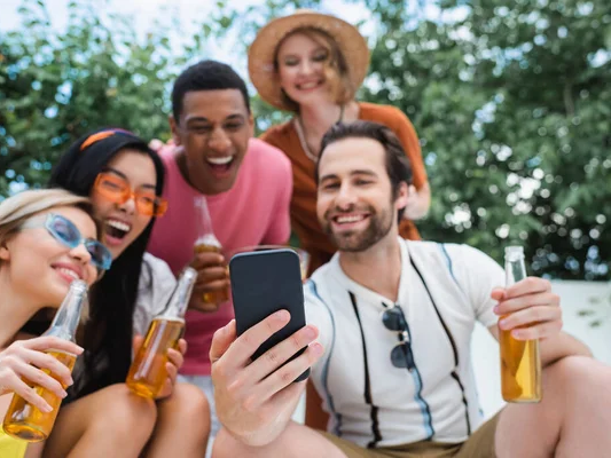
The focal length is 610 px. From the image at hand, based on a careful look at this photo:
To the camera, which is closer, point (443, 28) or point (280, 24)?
point (280, 24)

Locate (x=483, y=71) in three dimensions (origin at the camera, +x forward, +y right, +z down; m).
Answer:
(6.20, 1.81, -1.60)

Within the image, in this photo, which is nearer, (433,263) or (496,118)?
(433,263)

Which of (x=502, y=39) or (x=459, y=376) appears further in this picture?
(x=502, y=39)

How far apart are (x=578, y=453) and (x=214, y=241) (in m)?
1.57

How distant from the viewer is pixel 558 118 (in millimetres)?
5538

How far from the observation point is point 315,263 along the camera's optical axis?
3.35 meters

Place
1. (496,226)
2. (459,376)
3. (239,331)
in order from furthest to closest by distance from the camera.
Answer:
(496,226) > (459,376) > (239,331)

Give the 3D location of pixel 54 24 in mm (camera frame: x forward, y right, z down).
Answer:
(4835, -2017, -1644)

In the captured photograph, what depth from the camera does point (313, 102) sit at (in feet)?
9.93

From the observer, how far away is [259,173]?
298cm

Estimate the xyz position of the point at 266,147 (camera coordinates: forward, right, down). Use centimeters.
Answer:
(305, -20, -41)

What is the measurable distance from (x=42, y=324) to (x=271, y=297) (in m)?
1.16

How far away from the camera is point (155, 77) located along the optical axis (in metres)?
5.04

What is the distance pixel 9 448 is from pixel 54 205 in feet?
2.68

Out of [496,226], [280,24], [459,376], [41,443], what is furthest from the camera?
[496,226]

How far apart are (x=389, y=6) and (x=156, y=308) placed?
15.0 ft

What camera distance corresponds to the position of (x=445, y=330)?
2.29m

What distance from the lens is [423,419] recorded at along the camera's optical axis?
87.3 inches

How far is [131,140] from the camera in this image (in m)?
2.50

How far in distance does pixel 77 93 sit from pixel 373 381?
371cm

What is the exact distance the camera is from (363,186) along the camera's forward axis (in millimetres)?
2428

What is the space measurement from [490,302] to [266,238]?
123 centimetres
